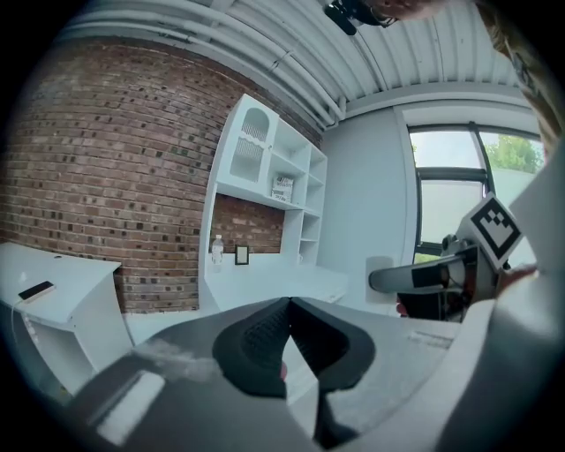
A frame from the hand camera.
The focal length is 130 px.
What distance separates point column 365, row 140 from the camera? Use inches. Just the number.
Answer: 50.7
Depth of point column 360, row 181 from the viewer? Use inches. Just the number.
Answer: 51.3
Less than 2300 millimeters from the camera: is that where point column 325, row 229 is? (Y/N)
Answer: Y
